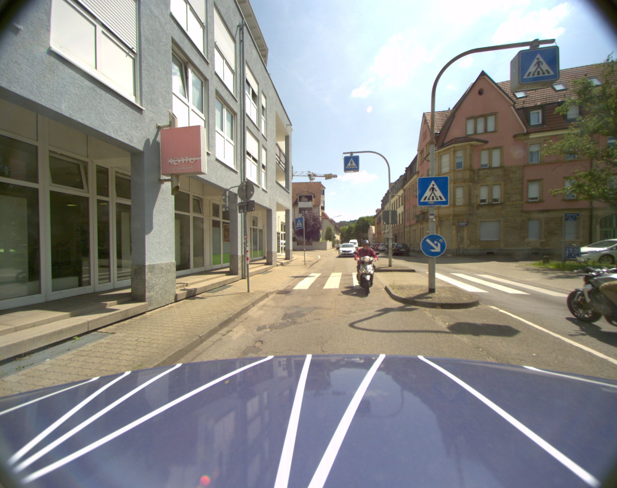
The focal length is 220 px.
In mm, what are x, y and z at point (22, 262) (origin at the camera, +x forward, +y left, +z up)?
(4251, 5633, -318)

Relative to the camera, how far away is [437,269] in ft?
33.6

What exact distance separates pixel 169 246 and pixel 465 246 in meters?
24.0

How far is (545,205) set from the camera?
1893cm

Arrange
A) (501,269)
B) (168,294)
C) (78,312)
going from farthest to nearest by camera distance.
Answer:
(501,269) > (168,294) > (78,312)

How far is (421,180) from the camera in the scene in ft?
18.1

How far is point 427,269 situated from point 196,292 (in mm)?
9472

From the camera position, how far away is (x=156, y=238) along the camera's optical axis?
4851 millimetres

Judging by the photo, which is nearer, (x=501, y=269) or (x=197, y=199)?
(x=197, y=199)

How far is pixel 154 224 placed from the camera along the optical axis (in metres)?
4.80

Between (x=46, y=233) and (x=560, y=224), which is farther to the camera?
(x=560, y=224)

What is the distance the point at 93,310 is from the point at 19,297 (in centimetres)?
122

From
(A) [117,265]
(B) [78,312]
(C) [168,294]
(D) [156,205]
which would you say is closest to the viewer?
(B) [78,312]

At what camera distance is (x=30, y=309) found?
4.00 meters

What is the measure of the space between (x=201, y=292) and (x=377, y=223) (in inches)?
2918

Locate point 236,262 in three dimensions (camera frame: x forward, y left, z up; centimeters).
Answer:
(840, 282, -61)

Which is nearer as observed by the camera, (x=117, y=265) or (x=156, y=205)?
(x=156, y=205)

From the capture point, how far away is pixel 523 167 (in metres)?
19.4

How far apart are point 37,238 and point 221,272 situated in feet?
18.2

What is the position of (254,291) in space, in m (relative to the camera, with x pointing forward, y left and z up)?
(7.48, 1.91, -1.54)

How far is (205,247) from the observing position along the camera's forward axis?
8.94 m

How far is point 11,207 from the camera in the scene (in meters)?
4.07

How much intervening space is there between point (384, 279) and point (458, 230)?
17.7m
